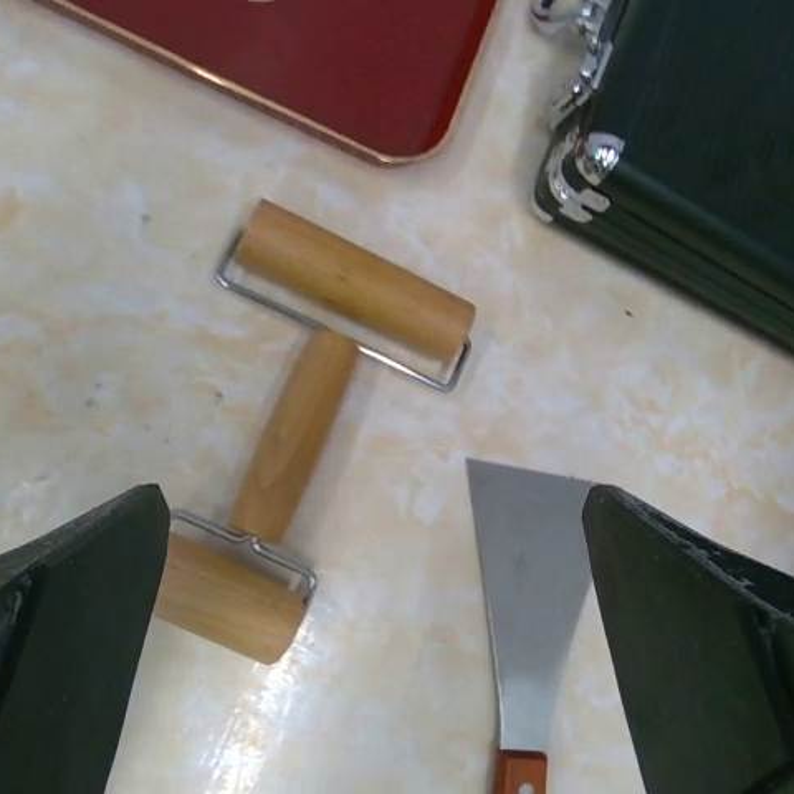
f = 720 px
### How far is the wooden roller at column 298, row 255 from me, looking through this camera?
300 mm

### How broad is the wooden roller at column 298, row 255?
28 mm

### How much distance separates the camera from the red plate?
347 mm

